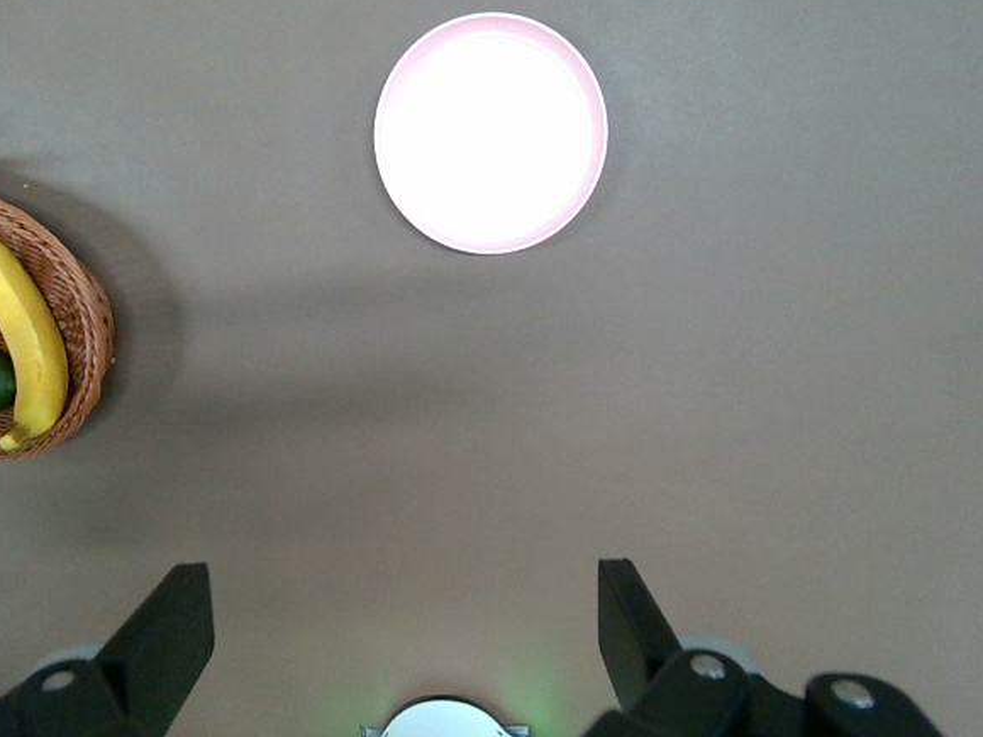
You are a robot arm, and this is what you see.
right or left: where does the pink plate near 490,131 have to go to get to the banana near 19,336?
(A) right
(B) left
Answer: B
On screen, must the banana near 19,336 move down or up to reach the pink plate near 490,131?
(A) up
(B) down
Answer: A
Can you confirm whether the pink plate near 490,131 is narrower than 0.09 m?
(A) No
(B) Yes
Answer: A
